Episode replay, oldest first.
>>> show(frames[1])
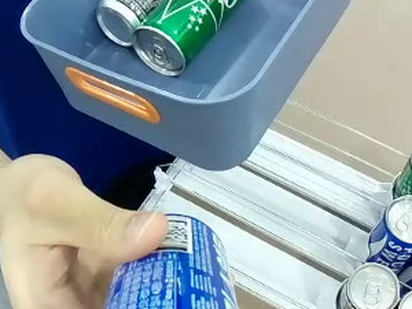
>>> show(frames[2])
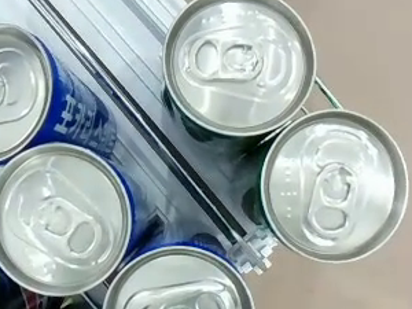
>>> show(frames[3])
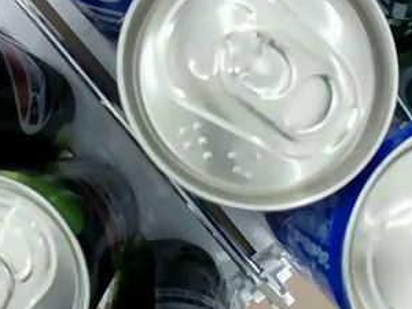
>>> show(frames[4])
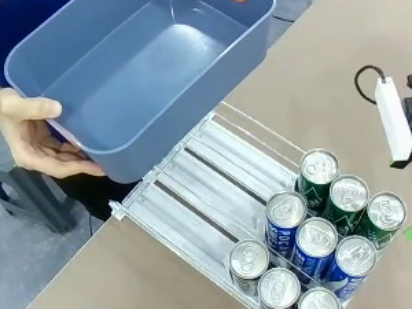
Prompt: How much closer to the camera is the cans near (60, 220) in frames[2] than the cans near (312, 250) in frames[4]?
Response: 421 mm.

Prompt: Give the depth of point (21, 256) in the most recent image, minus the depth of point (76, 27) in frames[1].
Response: 1315 mm.

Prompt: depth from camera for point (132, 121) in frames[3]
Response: 86 mm.

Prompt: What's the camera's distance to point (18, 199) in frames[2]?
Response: 161 mm.

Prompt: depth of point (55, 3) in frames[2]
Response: 305 mm.

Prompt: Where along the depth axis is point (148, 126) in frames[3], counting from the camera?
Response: 89 mm.

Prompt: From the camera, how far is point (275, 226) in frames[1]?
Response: 608 mm.

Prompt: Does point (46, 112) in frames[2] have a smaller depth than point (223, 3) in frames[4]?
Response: Yes.

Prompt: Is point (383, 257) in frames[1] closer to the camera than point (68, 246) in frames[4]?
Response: Yes.

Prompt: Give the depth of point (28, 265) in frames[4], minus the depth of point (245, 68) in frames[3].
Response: 1615 mm.

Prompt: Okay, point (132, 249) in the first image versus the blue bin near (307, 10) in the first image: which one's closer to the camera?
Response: Point (132, 249) in the first image.

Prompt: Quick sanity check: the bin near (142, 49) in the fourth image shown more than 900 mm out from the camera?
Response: No.

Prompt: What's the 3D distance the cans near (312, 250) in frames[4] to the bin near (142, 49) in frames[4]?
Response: 328 mm.

